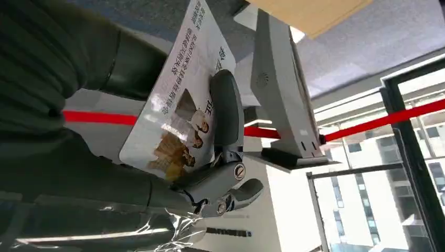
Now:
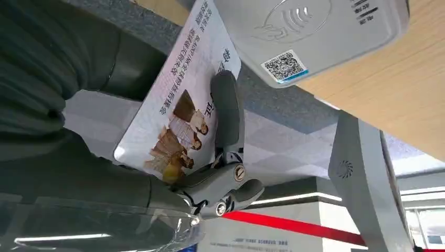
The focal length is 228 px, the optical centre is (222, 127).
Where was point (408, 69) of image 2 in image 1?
out of view
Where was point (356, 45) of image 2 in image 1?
out of view
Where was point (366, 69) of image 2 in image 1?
out of view
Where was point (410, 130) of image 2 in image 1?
out of view
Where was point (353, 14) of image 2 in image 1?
out of view
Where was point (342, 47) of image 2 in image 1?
out of view
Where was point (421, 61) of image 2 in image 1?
out of view
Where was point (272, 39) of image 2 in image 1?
out of view
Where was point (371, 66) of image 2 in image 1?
out of view
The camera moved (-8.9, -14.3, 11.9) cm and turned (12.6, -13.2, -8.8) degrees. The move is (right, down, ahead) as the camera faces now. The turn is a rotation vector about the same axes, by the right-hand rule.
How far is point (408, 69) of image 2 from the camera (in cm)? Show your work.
In image 1: out of view, so can't triangulate
Depth ≈ 17.6 cm
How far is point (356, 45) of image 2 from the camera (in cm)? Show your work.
In image 1: out of view, so can't triangulate
Depth ≈ 12.3 cm
